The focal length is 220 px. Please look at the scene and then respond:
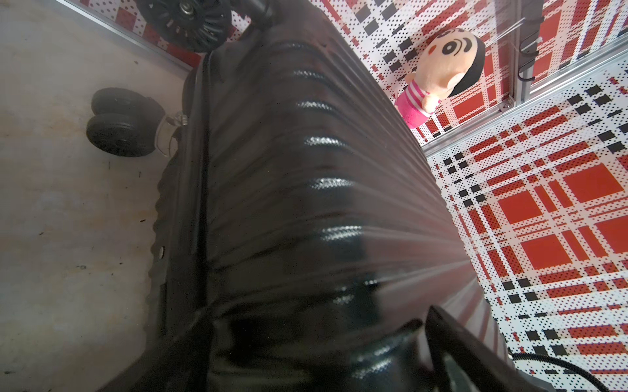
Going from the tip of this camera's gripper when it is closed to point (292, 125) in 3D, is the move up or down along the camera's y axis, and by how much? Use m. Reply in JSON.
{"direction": "up", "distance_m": 0.082}

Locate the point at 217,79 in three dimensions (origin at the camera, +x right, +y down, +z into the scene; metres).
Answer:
(-0.068, -0.073, 0.150)

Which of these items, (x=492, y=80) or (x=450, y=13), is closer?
(x=450, y=13)

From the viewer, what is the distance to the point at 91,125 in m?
0.20

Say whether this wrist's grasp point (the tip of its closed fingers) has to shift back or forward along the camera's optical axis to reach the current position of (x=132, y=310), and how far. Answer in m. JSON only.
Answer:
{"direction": "forward", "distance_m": 0.096}

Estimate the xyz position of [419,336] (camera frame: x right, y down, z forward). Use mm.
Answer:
(45, 58, 95)

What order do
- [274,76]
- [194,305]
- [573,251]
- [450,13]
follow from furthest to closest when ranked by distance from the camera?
[573,251] > [450,13] > [274,76] > [194,305]

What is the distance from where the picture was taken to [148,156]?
9.88 inches

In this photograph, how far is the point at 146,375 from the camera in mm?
63

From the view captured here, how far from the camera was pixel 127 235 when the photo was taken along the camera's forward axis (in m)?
0.21

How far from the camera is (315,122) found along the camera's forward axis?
117 mm

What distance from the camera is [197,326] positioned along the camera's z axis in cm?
8.1

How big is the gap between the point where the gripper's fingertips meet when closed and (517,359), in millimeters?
738

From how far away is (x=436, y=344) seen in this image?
0.08m

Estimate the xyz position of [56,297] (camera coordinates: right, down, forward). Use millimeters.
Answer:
(-194, 73, 164)

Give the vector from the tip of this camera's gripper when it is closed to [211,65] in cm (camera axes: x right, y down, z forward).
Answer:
(-7.5, -13.5, 6.1)

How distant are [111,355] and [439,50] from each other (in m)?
0.54

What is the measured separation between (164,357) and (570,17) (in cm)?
73.6

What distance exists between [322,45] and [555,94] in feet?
2.46

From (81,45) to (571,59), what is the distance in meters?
0.92

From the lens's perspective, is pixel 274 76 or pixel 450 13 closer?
pixel 274 76

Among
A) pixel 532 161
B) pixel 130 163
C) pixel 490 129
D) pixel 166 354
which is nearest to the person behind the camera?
pixel 166 354

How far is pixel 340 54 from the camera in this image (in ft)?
0.60

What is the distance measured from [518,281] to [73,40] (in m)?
0.92

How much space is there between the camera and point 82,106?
8.80 inches

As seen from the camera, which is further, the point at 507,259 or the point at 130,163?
the point at 507,259

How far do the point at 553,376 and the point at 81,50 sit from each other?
99.4cm
